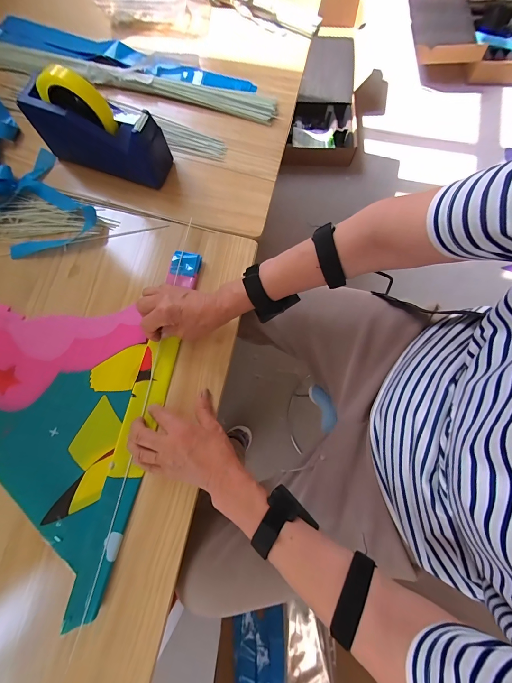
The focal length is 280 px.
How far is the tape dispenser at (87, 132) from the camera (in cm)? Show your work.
Endpoints: (20, 91), (170, 171)
Physical size ≈ 26.9 cm
Apparent size = √((170 − 20)² + (171 − 91)²) = 170 px
Depth = focal length × physical size / apparent size = 280 × 26.9 / 170 = 44.3 cm
